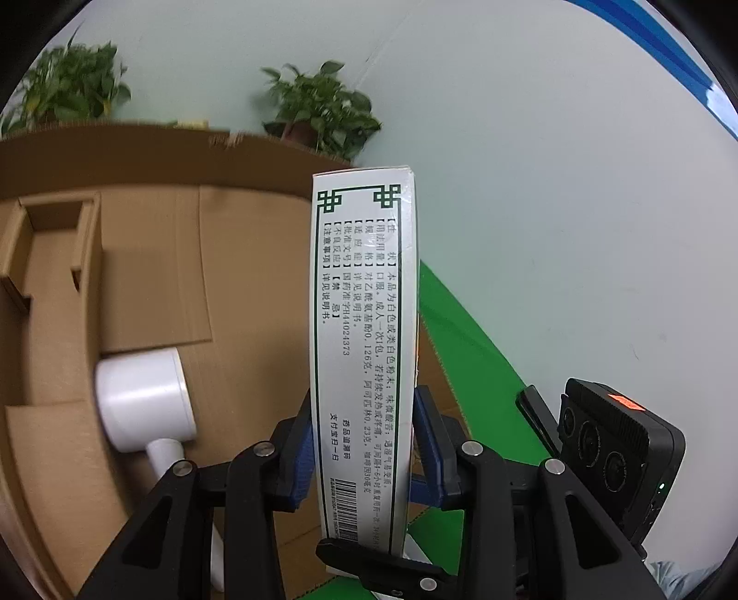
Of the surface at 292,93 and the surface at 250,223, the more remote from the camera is the surface at 292,93.
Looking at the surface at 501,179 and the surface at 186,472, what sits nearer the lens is the surface at 186,472.
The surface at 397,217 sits eighty-six millimetres from the camera.
